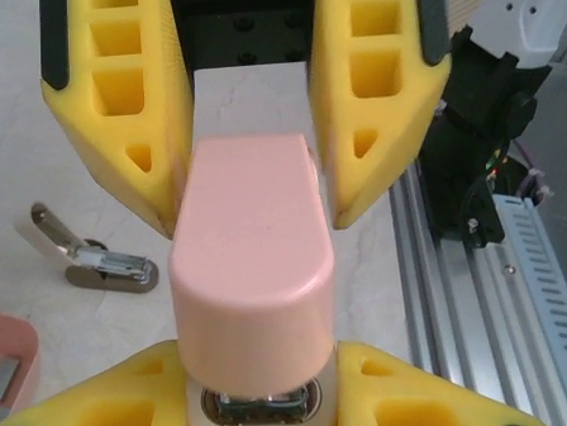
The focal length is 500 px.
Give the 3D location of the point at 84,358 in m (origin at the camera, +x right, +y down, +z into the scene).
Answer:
(-0.135, 0.098, 0.333)

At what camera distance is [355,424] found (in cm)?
6.6

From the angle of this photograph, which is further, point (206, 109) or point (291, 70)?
point (291, 70)

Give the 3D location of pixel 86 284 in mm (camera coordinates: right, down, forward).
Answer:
(-146, 53, 364)

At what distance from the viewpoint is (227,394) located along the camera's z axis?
0.238 ft

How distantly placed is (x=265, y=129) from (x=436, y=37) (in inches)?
17.17

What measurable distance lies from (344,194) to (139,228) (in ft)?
1.123

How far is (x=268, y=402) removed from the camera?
0.252 feet

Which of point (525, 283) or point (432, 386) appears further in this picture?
point (525, 283)

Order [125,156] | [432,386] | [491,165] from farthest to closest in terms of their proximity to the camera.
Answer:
[491,165] > [125,156] > [432,386]

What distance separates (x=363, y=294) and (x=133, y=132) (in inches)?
13.34

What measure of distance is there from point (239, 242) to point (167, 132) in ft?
0.139

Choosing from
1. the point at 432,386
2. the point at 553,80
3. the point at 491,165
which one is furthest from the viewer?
the point at 553,80

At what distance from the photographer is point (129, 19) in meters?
0.101

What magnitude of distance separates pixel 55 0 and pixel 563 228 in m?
0.530

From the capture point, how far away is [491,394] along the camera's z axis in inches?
14.77

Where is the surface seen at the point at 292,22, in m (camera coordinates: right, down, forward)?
(0.003, -0.060, 0.153)

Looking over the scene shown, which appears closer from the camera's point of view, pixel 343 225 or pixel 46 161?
pixel 343 225

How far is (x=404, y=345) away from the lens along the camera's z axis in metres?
0.388

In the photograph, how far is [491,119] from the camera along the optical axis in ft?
1.427

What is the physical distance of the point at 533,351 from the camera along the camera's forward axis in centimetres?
40.6

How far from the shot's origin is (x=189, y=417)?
7.4 cm

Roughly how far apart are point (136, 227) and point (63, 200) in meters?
0.069
